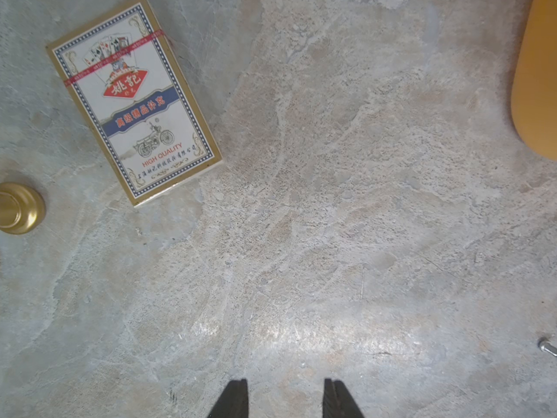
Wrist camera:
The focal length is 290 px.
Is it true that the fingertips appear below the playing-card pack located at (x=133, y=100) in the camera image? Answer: yes
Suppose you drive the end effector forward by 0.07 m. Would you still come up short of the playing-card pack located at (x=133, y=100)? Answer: yes
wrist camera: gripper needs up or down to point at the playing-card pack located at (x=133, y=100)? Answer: up
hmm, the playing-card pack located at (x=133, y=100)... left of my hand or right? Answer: left
